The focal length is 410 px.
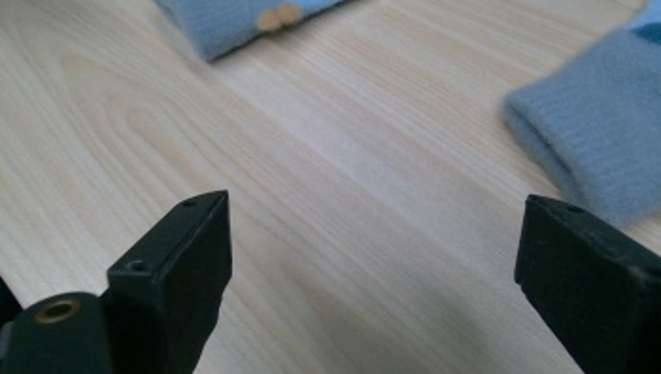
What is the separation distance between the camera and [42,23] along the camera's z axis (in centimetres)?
20.3

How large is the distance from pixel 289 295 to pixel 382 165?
5.6cm

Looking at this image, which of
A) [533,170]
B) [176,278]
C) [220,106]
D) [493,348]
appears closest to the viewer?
[176,278]

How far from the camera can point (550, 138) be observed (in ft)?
0.439

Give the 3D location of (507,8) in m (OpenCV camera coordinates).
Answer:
(0.079, -0.080, 0.181)

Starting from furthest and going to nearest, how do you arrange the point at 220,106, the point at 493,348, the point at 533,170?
the point at 220,106 → the point at 533,170 → the point at 493,348

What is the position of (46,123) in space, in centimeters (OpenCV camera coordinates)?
(-11.9, -2.7, 17.1)

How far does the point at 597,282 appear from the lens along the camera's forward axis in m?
0.070

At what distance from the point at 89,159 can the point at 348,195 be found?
10.3 centimetres

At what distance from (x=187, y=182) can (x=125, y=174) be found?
0.084 feet

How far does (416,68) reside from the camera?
16.9 cm

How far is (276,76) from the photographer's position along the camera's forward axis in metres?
0.174

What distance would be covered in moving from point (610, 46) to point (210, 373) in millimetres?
178

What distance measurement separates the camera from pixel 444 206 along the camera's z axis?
0.140 metres

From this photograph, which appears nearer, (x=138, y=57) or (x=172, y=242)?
(x=172, y=242)

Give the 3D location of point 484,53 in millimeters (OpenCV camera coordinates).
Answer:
(64, -56, 170)

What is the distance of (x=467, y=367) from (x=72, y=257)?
0.438ft

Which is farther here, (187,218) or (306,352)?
(306,352)

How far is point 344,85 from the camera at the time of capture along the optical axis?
0.551 ft

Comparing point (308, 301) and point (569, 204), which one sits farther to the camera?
point (308, 301)

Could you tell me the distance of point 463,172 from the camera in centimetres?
14.5

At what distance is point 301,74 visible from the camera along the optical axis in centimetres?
17.3
